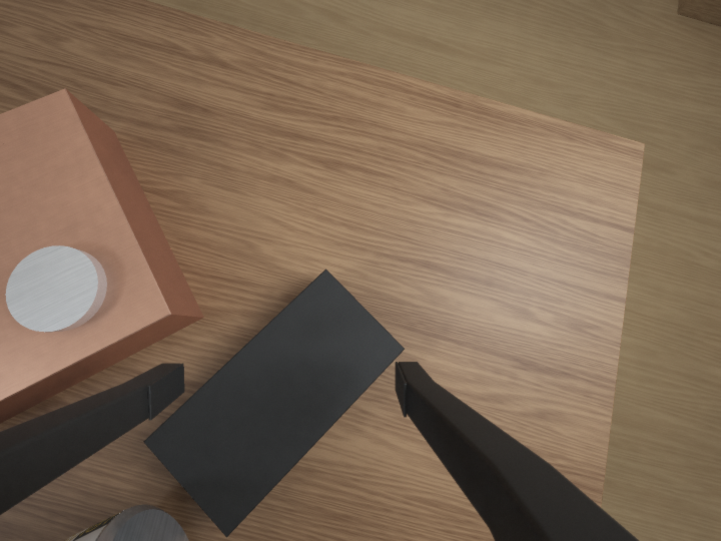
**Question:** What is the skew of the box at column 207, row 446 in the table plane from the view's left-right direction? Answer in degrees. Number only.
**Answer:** 45

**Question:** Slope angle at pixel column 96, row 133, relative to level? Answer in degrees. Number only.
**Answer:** 90

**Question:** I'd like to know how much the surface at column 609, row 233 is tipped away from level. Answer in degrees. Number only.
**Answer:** 0

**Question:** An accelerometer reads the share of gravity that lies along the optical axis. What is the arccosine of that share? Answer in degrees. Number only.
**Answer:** 11

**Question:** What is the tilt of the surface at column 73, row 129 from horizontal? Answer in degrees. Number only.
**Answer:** 0

